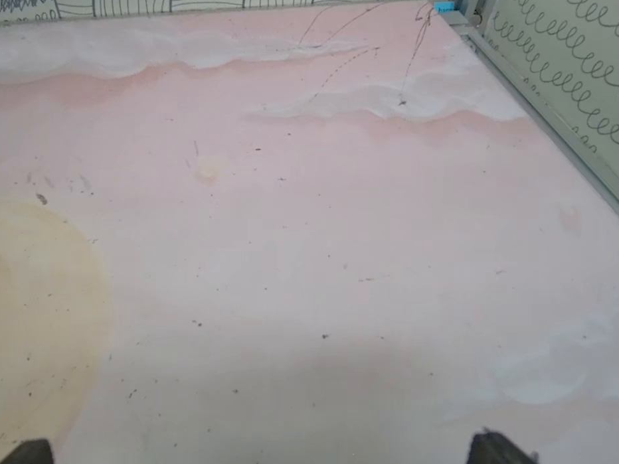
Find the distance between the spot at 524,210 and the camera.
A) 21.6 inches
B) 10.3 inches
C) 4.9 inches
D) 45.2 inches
B
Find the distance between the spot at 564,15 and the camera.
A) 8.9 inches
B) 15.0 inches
B
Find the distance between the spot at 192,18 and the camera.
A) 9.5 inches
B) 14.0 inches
B
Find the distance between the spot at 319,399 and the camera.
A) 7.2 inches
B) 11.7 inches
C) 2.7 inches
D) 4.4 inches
A
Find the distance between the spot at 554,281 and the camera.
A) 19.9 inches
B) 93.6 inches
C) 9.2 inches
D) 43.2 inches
C
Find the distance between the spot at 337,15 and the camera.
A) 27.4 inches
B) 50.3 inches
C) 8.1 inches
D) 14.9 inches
D
